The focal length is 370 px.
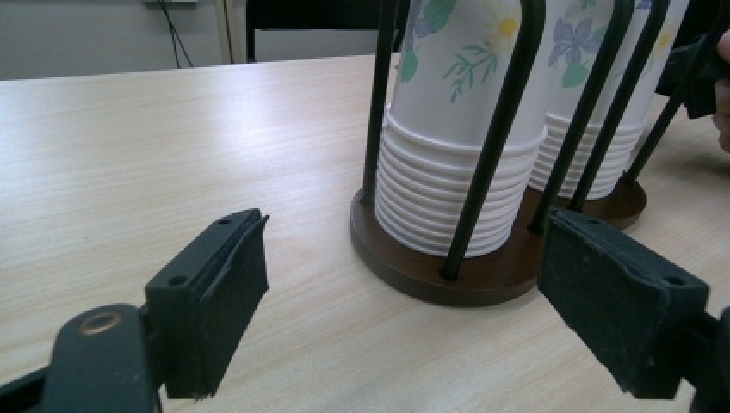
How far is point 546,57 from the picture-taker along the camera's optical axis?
0.132 m

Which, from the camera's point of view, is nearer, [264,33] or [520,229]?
[520,229]

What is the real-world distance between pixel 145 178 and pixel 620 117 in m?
0.272

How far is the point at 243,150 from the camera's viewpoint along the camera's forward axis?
0.273 metres

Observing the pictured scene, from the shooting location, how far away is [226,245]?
7.9cm

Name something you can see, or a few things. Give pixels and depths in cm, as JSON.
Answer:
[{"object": "rack", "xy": [448, 265], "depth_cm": 15.7}]

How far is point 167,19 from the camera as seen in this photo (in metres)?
1.250

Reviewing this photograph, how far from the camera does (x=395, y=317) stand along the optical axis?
6.22 inches

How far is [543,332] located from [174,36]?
1.492 metres

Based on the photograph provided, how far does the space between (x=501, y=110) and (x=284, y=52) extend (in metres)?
1.454

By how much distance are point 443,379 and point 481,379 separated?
1.4 centimetres

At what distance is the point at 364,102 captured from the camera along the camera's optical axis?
0.375m

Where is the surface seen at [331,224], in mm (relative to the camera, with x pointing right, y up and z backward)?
(-18, -11, -208)

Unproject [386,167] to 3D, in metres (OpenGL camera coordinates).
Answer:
(0.011, 0.017, -0.172)

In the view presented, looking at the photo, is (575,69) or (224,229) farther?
(575,69)

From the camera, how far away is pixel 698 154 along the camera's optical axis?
1.056 ft

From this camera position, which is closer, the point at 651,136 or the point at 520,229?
the point at 520,229

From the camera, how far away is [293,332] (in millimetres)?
149
